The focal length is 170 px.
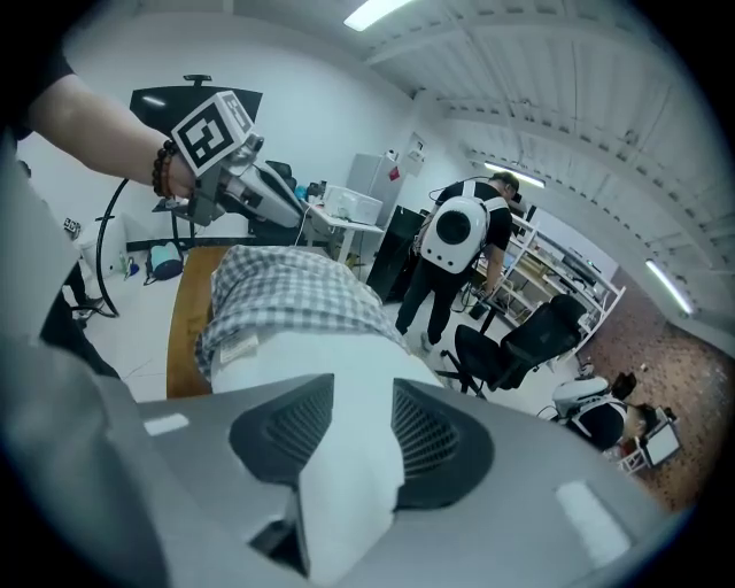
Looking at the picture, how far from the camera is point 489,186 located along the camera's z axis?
0.92 m

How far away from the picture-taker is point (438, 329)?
141.9cm

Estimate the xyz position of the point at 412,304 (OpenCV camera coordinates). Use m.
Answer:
(0.391, 0.147, 1.411)

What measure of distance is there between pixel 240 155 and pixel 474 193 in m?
1.25

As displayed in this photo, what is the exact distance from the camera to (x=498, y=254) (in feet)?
3.32

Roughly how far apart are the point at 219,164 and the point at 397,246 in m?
1.72

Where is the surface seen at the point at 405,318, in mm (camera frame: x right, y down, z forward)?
(347, 269, 1461)

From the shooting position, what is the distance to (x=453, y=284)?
1.20 meters

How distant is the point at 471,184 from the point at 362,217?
3.084 feet

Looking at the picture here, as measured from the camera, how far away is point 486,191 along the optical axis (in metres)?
0.92

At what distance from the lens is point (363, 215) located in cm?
155.2

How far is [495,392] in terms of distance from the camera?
1.27 m

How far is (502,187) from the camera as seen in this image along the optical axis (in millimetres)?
946

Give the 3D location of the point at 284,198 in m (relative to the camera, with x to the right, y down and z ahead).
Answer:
(-0.125, -0.138, 0.244)

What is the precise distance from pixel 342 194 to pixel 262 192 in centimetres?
145.7

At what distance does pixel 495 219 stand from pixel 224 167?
1.25 m

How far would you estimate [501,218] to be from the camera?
887 mm
